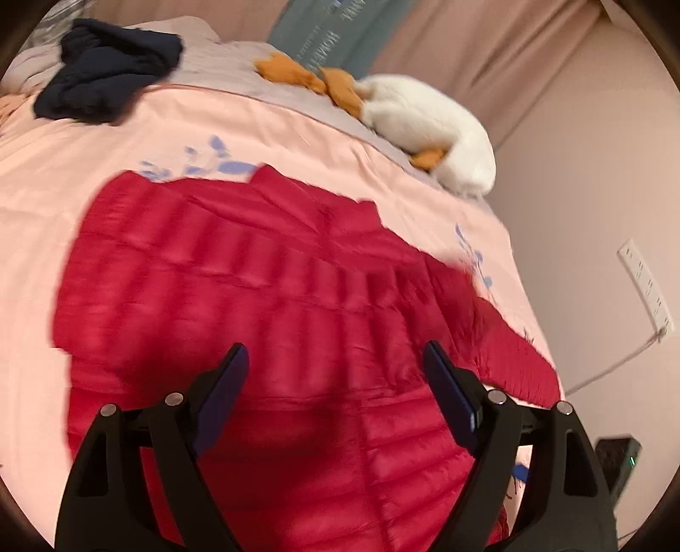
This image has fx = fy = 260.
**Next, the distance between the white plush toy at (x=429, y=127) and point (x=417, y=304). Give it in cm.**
51.2 cm

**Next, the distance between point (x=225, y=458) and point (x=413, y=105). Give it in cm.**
73.2 cm

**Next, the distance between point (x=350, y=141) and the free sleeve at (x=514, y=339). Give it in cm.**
48.9 cm

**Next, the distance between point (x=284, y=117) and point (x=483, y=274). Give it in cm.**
53.9 cm

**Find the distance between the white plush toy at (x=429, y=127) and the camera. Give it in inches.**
21.9 in

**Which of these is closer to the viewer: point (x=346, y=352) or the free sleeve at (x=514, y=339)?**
point (x=346, y=352)

